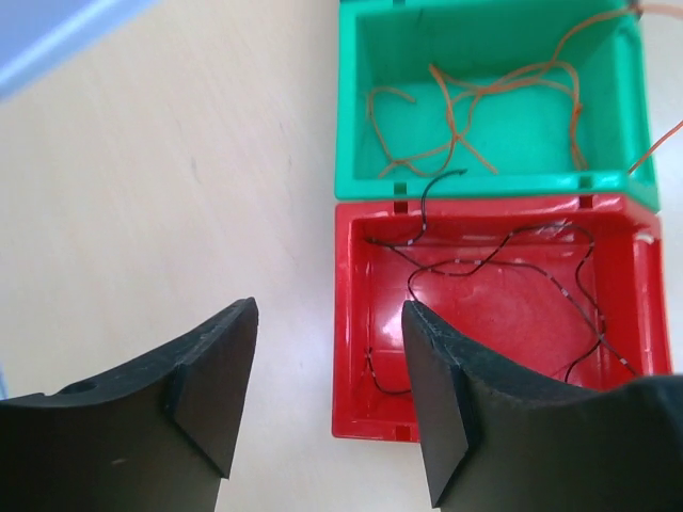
point (446,147) camera range = 29.1 centimeters.
point (561,164) depth from viewpoint = 27.6 centimeters.
point (519,388) depth (from camera) = 7.0 centimeters.
dist point (317,221) to point (30,43) = 31.7 centimeters.
deeper of point (398,48) and point (77,173) = Point (77,173).
